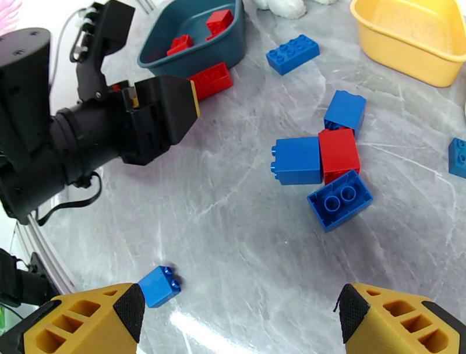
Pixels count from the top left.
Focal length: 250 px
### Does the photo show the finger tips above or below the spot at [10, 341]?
In the photo, the finger tips are above the spot at [10, 341].

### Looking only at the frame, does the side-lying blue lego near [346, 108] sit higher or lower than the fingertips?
The side-lying blue lego near [346, 108] is higher in the frame.

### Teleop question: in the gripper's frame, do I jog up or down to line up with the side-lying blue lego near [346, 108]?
In the gripper frame, pointing straight at the side-lying blue lego near [346, 108] requires the gripper to move up.

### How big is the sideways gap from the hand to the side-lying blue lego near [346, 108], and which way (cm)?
For the side-lying blue lego near [346, 108]: 9.7 centimeters right.

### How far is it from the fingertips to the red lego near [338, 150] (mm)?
The fingertips are 148 millimeters from the red lego near [338, 150].

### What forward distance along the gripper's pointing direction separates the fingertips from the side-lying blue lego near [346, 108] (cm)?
It's 15.2 centimeters.

